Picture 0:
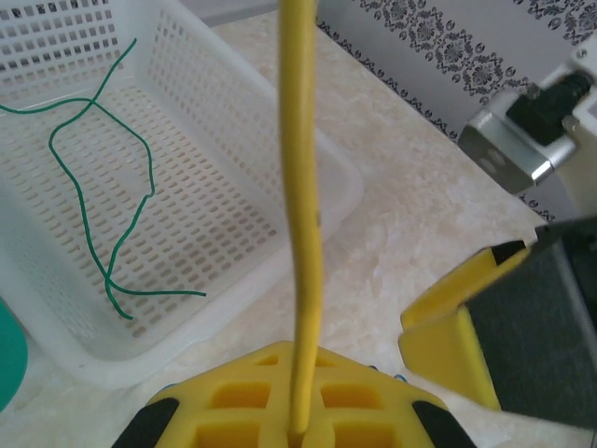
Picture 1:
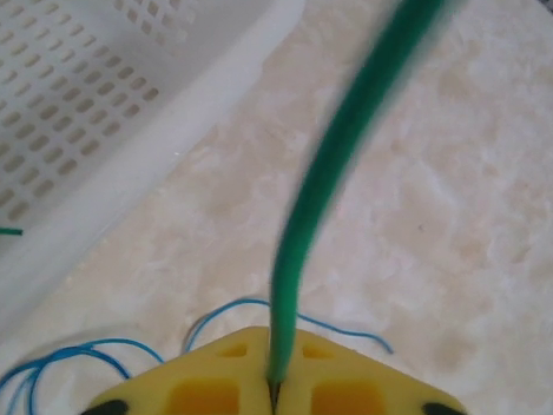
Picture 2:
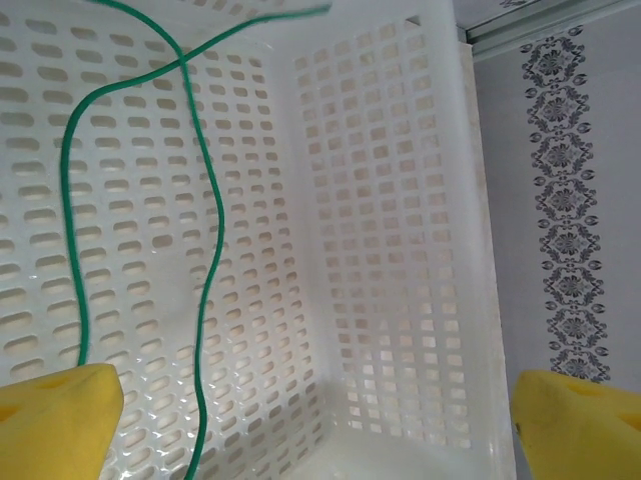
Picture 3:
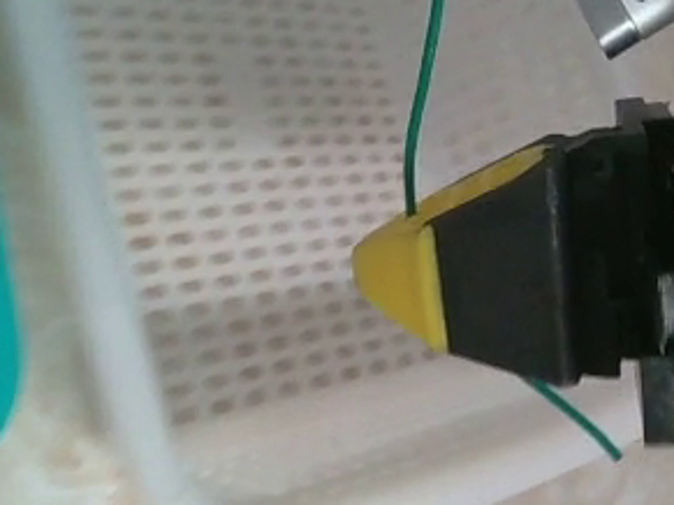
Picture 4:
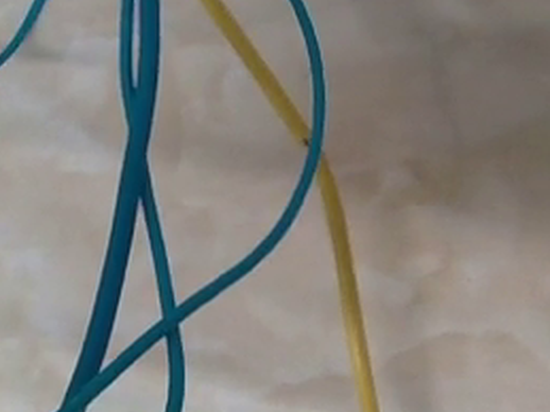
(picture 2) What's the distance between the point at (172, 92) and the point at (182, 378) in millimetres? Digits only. 143
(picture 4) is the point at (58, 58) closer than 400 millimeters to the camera yes
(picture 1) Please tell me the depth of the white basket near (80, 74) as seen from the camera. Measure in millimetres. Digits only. 253
